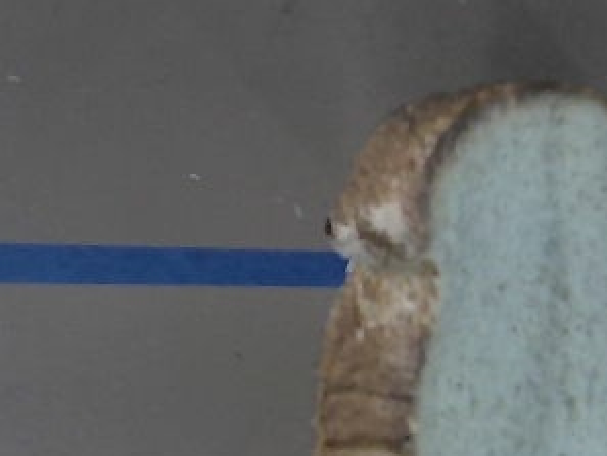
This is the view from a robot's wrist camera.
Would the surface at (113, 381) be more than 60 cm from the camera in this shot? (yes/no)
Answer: No.
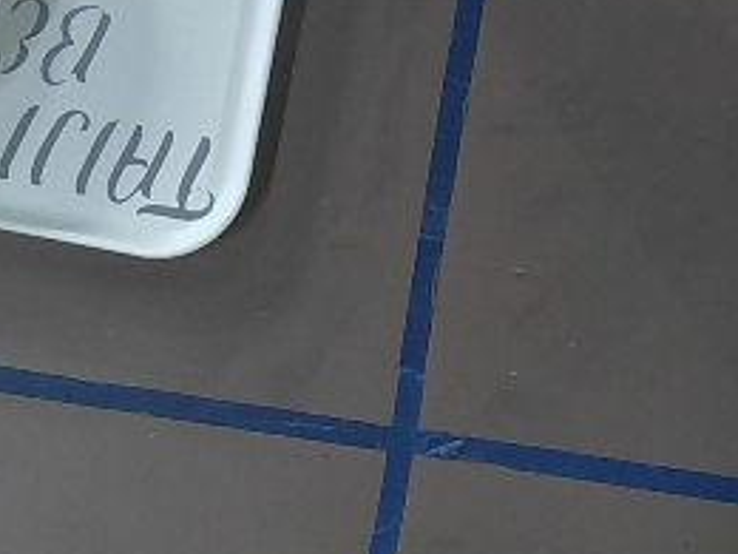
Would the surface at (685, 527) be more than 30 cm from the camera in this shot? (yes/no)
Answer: Yes.
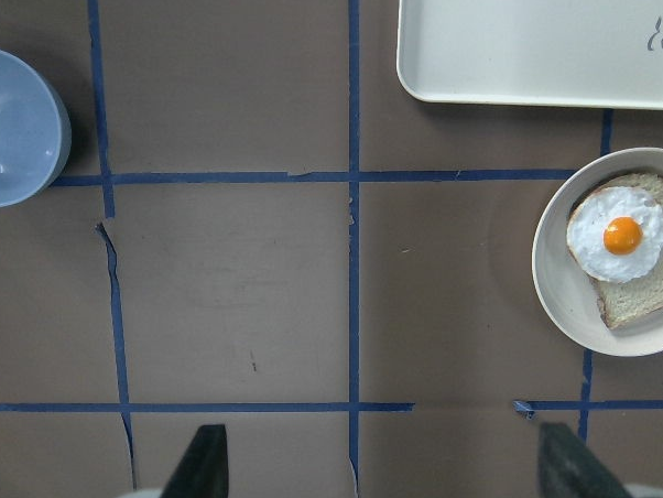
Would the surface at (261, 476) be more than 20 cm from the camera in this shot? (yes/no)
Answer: Yes.
